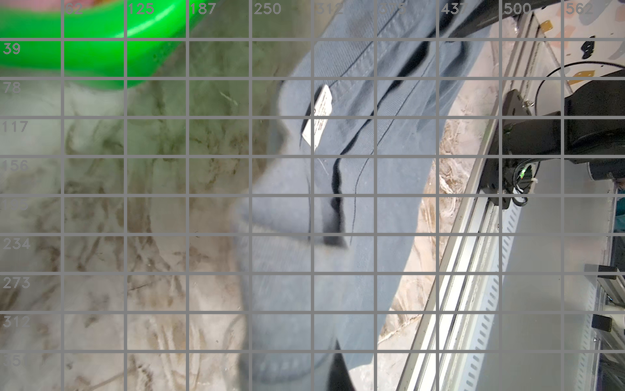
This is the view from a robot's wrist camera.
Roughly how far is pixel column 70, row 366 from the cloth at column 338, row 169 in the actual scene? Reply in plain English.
Straight-line distance, pixel column 70, row 366 to the cloth at column 338, row 169: 8.3 inches.
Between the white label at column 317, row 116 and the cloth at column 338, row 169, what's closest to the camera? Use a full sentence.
Between the white label at column 317, row 116 and the cloth at column 338, row 169, the one that comes first in depth is the white label.
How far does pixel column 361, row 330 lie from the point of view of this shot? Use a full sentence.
The camera is separated from pixel column 361, row 330 by 8.1 inches.
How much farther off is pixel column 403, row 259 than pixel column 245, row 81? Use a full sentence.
Relative to the camera, pixel column 403, row 259 is deeper than pixel column 245, row 81 by 2.2 inches.
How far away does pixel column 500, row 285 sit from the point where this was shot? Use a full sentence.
The camera's distance to pixel column 500, row 285 comes out to 13.4 inches.
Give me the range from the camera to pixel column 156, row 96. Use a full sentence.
The camera is separated from pixel column 156, row 96 by 6.3 inches.
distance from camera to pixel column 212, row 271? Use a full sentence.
The image puts pixel column 212, row 271 at a depth of 6.6 inches.
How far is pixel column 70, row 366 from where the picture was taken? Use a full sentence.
The camera's distance to pixel column 70, row 366 comes out to 5.2 inches.
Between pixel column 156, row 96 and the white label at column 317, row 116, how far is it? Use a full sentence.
Taking depth into account, the white label at column 317, row 116 and pixel column 156, row 96 are 5.0 inches apart.
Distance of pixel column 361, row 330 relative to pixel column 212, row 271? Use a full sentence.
The distance separating pixel column 212, row 271 and pixel column 361, row 330 is roughly 5.7 inches.
